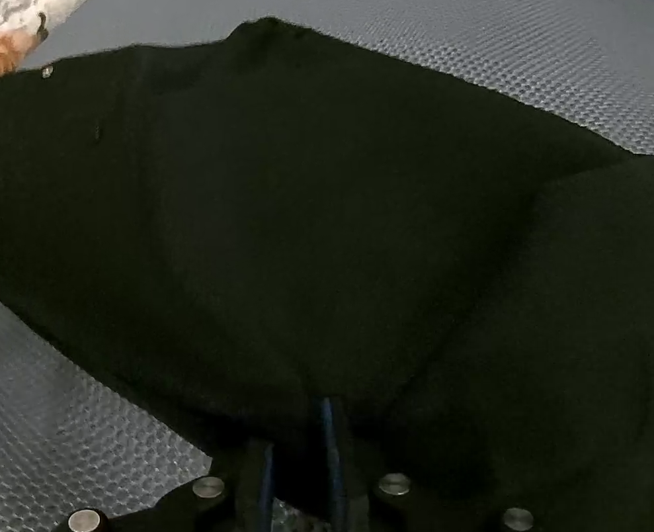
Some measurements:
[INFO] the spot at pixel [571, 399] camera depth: 110mm.
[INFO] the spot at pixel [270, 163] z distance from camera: 179mm.
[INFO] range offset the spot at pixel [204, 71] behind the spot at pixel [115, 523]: 157mm.
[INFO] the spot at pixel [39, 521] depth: 115mm.
